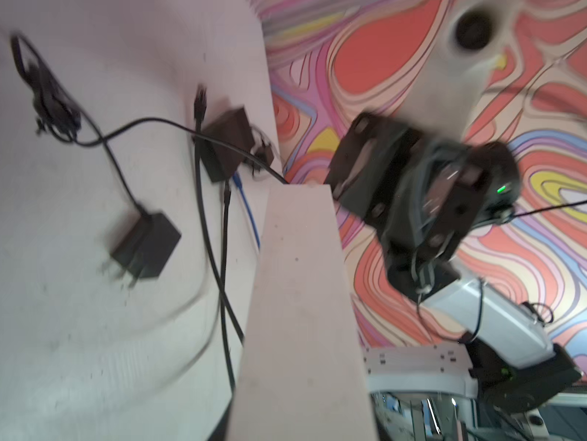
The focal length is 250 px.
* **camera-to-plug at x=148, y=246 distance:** 0.222 metres.
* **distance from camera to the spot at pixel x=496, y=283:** 0.641 metres.
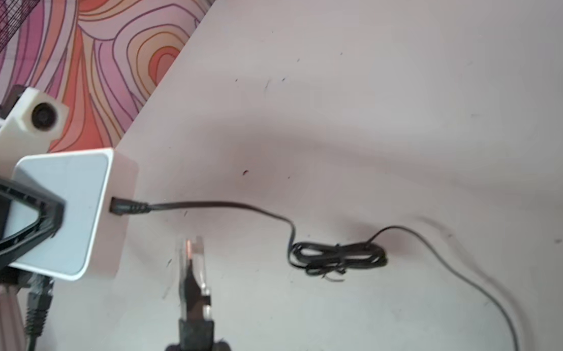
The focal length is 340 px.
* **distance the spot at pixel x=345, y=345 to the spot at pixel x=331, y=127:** 0.204 metres.
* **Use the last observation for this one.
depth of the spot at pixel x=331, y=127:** 0.393 metres.
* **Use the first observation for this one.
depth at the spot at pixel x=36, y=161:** 0.169 metres.
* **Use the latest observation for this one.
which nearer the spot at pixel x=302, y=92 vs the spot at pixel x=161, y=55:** The spot at pixel x=302, y=92.
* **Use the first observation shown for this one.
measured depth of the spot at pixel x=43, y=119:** 0.175 metres.
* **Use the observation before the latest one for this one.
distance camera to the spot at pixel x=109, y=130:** 0.220 metres.
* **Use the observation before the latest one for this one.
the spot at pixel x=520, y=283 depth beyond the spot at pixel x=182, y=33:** 0.295 metres.
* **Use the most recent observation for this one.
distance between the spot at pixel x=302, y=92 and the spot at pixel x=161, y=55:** 0.440 metres.
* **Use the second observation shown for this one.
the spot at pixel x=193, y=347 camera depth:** 0.086 metres.
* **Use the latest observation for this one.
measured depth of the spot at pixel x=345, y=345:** 0.277 metres.
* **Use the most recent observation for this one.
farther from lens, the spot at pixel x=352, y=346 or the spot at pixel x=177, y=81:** The spot at pixel x=177, y=81.
